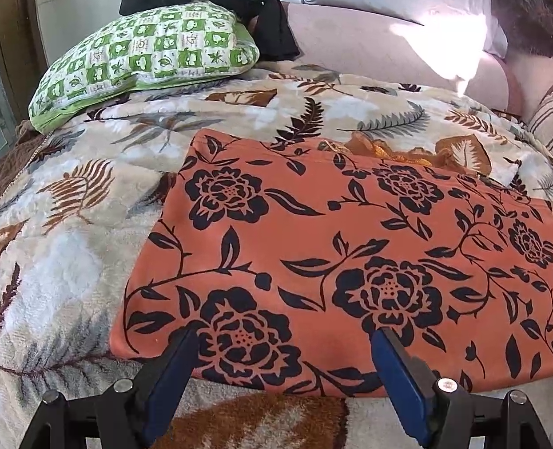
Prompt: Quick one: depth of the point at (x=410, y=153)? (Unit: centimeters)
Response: 33 cm

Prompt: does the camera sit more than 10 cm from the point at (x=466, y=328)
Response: yes

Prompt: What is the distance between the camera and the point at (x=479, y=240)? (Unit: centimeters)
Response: 20 cm

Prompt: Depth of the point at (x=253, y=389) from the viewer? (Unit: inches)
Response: 5 in

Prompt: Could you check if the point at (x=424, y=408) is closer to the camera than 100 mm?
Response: yes

